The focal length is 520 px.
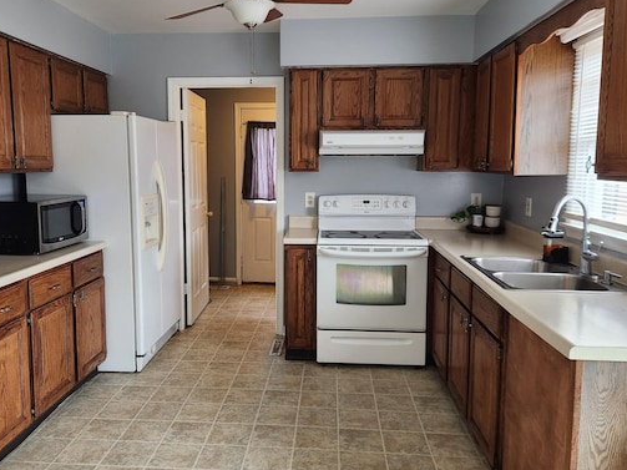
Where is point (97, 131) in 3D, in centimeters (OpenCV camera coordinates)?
(-134, -65, 316)

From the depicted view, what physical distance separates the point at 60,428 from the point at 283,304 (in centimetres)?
195

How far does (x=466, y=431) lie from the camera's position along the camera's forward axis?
275 centimetres

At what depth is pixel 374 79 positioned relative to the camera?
147 inches

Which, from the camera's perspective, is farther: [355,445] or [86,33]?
[86,33]

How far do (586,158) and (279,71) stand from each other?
2.27m

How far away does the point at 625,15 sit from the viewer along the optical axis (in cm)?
180

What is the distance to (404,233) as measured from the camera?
12.6 feet

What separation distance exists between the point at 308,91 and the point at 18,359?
8.29 feet

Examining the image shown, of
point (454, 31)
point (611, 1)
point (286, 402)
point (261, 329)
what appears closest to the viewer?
point (611, 1)

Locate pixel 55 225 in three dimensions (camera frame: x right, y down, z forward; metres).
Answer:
(-1.44, -0.06, 2.82)

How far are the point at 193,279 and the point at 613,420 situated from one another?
11.5 ft

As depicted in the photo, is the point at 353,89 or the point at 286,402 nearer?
the point at 286,402

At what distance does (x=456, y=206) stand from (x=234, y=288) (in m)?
2.77

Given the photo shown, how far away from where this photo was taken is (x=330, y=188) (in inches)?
161

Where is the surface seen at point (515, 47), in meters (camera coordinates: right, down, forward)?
(1.10, -1.03, 2.93)

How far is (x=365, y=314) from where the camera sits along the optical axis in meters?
3.55

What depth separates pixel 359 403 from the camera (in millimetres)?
3066

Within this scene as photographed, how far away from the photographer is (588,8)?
2164 millimetres

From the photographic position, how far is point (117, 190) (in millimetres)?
3204

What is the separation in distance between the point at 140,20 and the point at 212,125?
7.16 ft

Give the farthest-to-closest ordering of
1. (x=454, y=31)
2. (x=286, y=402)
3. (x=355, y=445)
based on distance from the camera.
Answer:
(x=454, y=31)
(x=286, y=402)
(x=355, y=445)

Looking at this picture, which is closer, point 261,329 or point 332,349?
point 332,349
